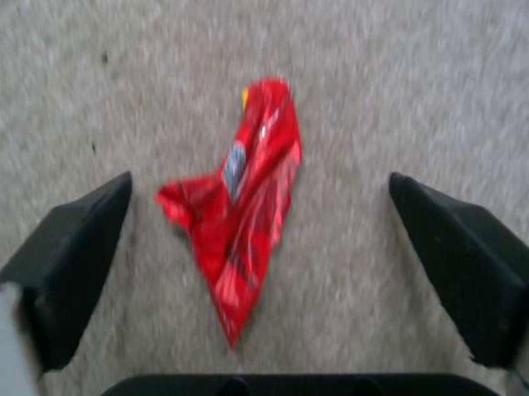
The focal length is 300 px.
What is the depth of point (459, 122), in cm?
13.8
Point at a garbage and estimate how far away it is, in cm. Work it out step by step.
Position in the image: (232, 209)
Endpoints: (172, 181), (283, 222)
Apparent size = √((283 - 172)² + (222 - 181)²) = 118 px
True size ≈ 4.5 cm
Distance = focal length × true size / apparent size = 300 × 4.5 / 118 = 11.4 cm
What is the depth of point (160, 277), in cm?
12.0
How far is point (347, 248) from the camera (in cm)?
12.4
